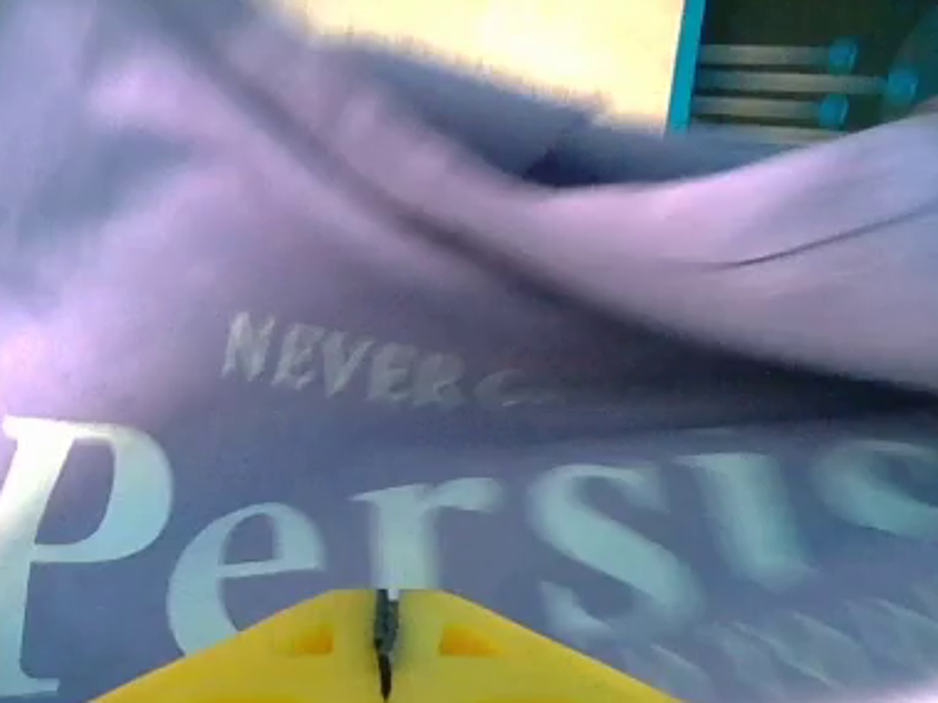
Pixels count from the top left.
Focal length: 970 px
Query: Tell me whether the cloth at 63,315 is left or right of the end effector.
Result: Left
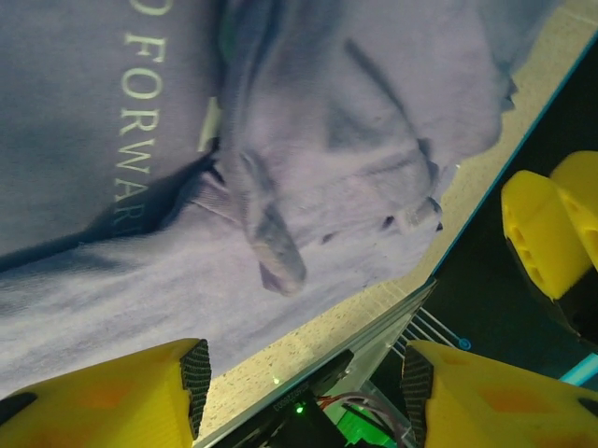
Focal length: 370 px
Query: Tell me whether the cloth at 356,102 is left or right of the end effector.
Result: Right
